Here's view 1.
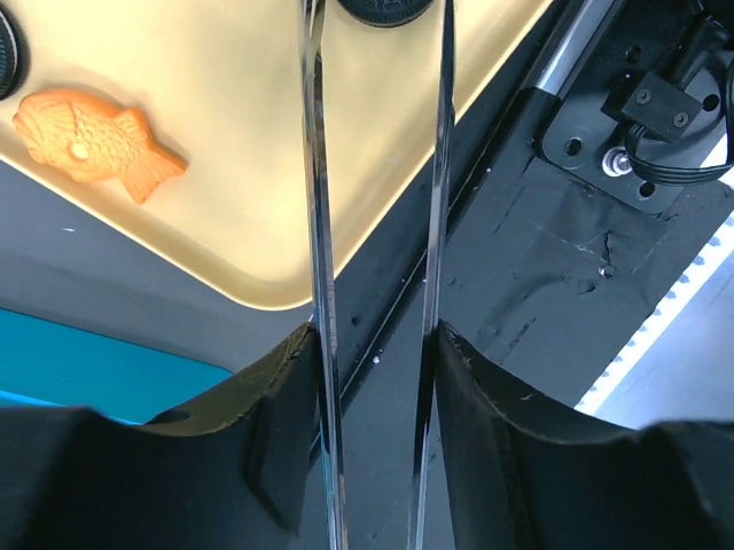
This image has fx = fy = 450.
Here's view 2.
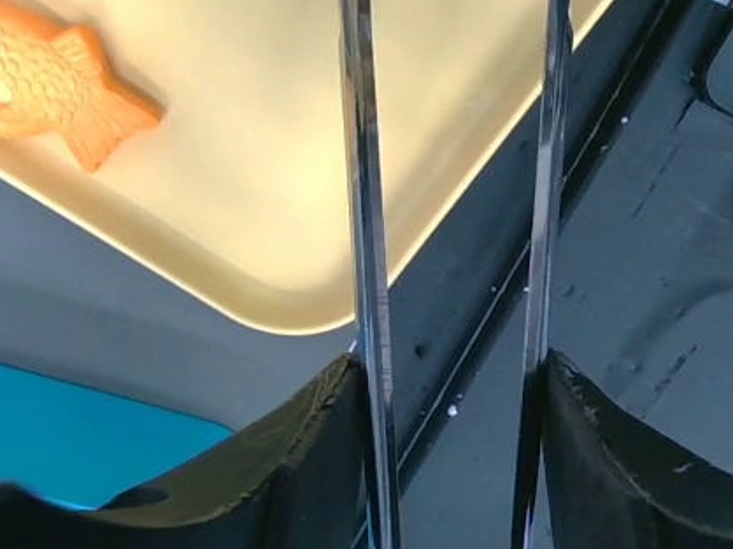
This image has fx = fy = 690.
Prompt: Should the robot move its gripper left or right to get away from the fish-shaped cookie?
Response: right

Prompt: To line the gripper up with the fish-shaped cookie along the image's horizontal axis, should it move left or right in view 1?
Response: left

